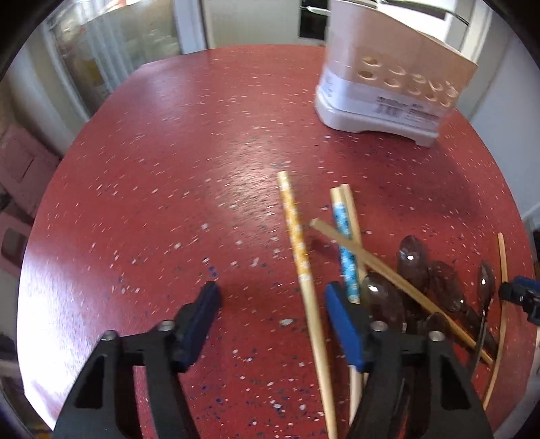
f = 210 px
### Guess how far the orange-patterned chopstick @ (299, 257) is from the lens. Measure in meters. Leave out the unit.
0.12

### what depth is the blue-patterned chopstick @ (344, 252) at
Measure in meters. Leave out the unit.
0.12

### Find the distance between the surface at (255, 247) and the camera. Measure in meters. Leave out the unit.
0.13

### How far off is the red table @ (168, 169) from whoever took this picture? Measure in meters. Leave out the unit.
0.16

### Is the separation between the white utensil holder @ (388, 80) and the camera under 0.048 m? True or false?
False

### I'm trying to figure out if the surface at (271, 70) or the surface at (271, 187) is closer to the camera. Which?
surface at (271, 187)

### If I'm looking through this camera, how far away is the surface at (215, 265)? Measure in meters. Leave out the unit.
0.13

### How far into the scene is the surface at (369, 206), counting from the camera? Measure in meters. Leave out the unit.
0.14

